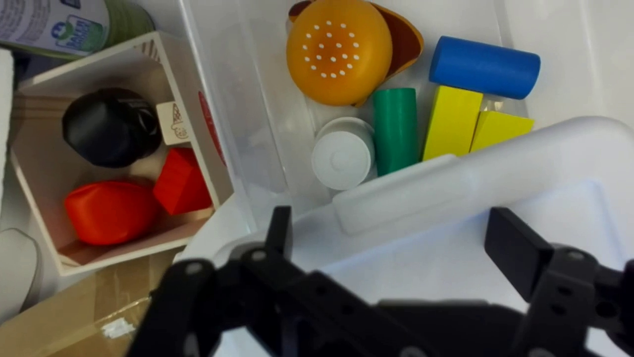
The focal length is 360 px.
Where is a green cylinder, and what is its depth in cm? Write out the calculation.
Position in the image: (395, 100)
Opposite edges: (375, 132), (417, 130)
Span in the image = √((417 − 375)² + (132 − 130)²) = 42 px
Actual span ≈ 2.8 cm
Depth = focal length × actual span ÷ span in the image = 360 × 2.8 ÷ 42 = 24.0 cm
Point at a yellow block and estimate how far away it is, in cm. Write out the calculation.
Position in the image: (456, 102)
Opposite edges: (429, 121), (473, 131)
Span in the image = √((473 − 429)² + (131 − 121)²) = 45 px
Actual span ≈ 3.0 cm
Depth = focal length × actual span ÷ span in the image = 360 × 3.0 ÷ 45 = 24.0 cm
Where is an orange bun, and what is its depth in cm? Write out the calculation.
Position in the image: (340, 37)
Opposite edges: (286, 52), (392, 52)
Span in the image = 392 − 286 = 106 px
Actual span ≈ 6.9 cm
Depth = focal length × actual span ÷ span in the image = 360 × 6.9 ÷ 106 = 23.4 cm
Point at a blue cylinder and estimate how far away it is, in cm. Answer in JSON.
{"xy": [481, 67], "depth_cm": 22.4}
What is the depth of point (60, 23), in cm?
19.0
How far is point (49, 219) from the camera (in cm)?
25.5
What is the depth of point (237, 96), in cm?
19.3
